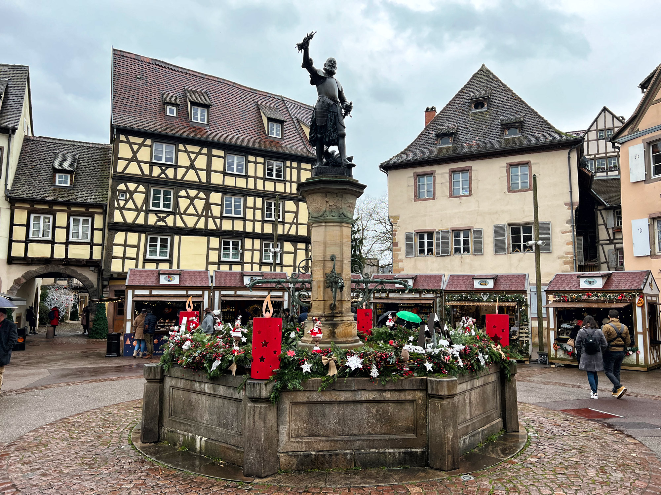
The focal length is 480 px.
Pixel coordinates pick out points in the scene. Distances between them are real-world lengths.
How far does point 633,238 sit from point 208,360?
64.4 feet

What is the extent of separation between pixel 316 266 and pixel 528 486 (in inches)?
166

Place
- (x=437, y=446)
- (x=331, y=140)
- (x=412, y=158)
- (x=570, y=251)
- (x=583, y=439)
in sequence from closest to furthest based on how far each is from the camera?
(x=437, y=446) < (x=583, y=439) < (x=331, y=140) < (x=570, y=251) < (x=412, y=158)

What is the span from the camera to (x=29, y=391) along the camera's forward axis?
10836 mm

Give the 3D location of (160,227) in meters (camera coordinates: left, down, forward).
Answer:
(9.07, -1.08, 25.77)

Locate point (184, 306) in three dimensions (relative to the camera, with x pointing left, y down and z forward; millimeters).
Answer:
(6620, 2683, 22016)

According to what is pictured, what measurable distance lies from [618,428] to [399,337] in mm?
3676

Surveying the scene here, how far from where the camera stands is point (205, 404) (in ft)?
20.4

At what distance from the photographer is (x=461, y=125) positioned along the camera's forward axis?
25.8 m

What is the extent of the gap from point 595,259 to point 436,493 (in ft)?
89.5

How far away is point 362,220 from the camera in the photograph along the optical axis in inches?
1655

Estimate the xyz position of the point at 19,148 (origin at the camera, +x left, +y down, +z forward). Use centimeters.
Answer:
(1715, -550, 2672)

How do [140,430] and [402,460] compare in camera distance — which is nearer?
[402,460]

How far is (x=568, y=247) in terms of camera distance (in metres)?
21.7

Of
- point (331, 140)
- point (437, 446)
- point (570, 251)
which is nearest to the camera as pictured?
point (437, 446)

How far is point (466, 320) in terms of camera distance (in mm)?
8219

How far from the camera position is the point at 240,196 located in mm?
28094

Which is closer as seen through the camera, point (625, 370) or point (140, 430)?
point (140, 430)

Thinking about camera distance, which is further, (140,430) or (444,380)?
(140,430)

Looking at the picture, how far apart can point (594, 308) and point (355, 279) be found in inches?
511

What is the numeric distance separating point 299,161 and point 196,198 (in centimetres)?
699

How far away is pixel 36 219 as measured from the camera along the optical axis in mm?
25000

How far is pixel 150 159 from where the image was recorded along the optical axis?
25875 mm
